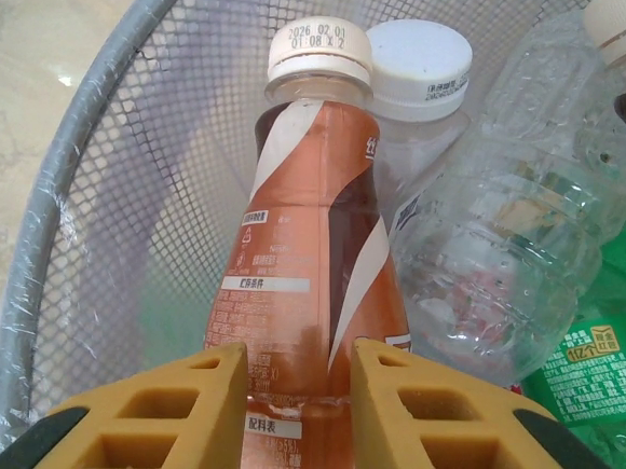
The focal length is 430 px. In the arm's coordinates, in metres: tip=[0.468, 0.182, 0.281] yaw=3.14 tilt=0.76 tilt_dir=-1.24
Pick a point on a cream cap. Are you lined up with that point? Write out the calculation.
Cream cap: at (320, 47)
Spot straight below the gripper: (300, 360)
Gap right in the image ≈ 0.004 m
Gap up in the image ≈ 0.082 m
Image right, in the arm's axes = (cos(yaw), sin(yaw)) = (cos(3.14), sin(3.14)) = (-1.000, 0.002)
Image up, in the arm's axes = (-sin(yaw), cos(yaw)) = (-0.002, -1.000)
Move = gap right × image right + gap up × image up = 0.004 × (-1.000, 0.002) + 0.082 × (-0.002, -1.000) = (-0.004, -0.082) m
New position = tip + move = (0.468, 0.182) + (-0.004, -0.082) = (0.464, 0.100) m
Distance to move = √((-0.004)² + (-0.082)²) = 0.082 m
Lined up (within 0.02 m)? 0.082 ≥ 0.02, so no
